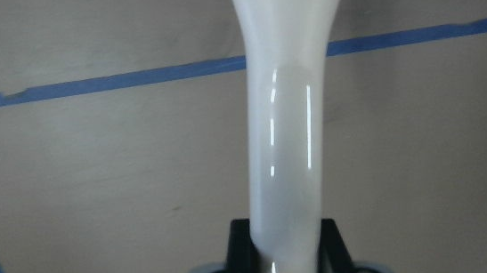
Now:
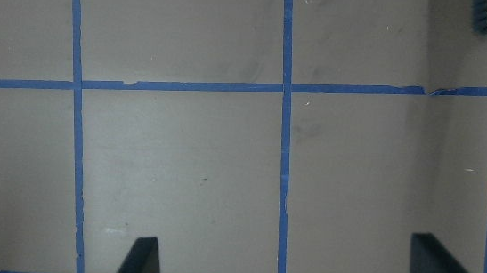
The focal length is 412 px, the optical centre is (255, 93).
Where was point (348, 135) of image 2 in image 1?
[387, 110]
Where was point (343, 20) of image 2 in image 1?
out of view
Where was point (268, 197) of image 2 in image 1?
hidden
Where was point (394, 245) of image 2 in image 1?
[455, 235]
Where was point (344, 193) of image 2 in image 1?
[386, 187]
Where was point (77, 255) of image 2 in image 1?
out of view
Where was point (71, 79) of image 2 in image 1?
out of view
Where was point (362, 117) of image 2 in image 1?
[408, 81]
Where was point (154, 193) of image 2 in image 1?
[108, 237]
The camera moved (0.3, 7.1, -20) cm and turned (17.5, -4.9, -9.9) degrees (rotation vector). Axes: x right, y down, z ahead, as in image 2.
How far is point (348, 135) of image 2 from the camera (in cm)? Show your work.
Match in image 1: (387, 110)
Lens distortion: small
Corrected for the turn = (387, 110) rotated by (-17.5, 4.9, 9.9) degrees = (421, 273)
Parallax in y = 273 - 135 = 138 px
Pixels from centre = 273 - 93 = 180 px
Depth = (focal length * move down - pixels from centre * move ahead) / parallax = (412 * 7.1 - 180 * (-20)) / 138 = (2925.2 - (-3600)) / 138 = 6525.2 / 138 = 47.3 cm
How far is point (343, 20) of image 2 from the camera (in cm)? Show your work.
Match in image 1: out of view, so can't triangulate
Estimated depth: about 46.1 cm
